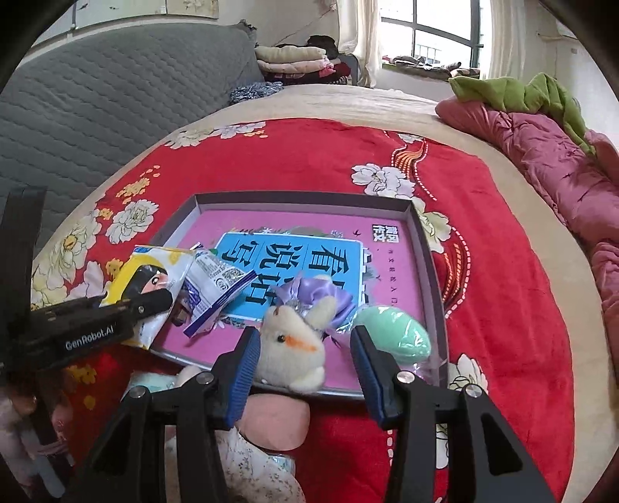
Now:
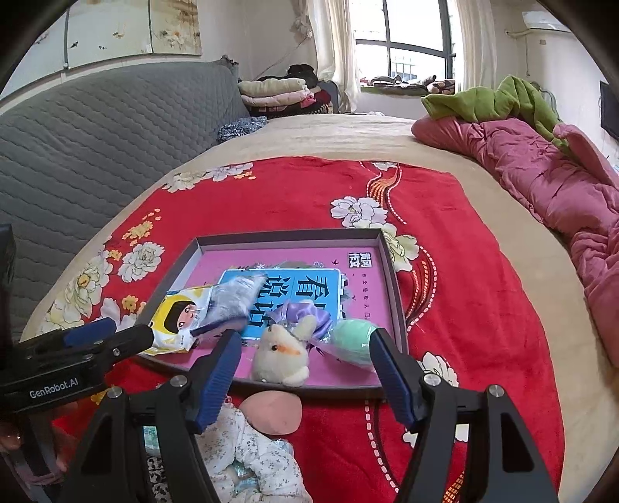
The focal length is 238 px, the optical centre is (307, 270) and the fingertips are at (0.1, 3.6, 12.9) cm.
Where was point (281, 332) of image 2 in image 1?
[291, 317]
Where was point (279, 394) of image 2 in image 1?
[282, 401]
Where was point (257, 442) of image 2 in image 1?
[252, 464]
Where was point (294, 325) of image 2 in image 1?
[308, 307]
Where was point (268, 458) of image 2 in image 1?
[266, 485]
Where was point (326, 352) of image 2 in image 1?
[343, 344]
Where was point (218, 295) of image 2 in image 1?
[214, 262]
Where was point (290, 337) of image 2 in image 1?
[303, 325]
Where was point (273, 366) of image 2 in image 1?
[279, 364]
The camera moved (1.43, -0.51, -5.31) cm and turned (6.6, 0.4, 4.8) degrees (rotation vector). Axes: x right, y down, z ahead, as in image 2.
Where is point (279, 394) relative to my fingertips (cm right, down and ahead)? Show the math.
Same point in image 1: (282, 401)
Lens distortion: large, but it mostly cancels out here
Corrected for the turn = (282, 401) rotated by (-6.6, -0.4, -4.8) degrees = (291, 441)
Parallax in y = 441 - 394 = 47 px
Pixels from centre = 441 - 270 = 171 px
Depth = (focal length * move down - pixels from centre * move ahead) / parallax = (238 * (-0.51) - 171 * (-5.31)) / 47 = (-121.38 - (-908.01)) / 47 = 786.63 / 47 = 16.7 cm
Right of the camera ~ -2.2 cm
Down from the camera ~ 9.7 cm
From the fingertips = (right, down, depth) - fingertips = (-2.2, 9.7, 16.7) - (0.1, 3.6, 12.9) = (-2.3, 6.1, 3.8) cm
Between the fingers? no
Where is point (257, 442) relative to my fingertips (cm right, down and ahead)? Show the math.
Same point in image 1: (252, 464)
Lens distortion: too large to triangulate
Depth ~ 13.8 cm
Right of the camera ~ -3.6 cm
Down from the camera ~ 12.6 cm
From the fingertips = (right, down, depth) - fingertips = (-3.6, 12.6, 13.8) - (0.1, 3.6, 12.9) = (-3.7, 9.0, 0.9) cm
Between the fingers? no
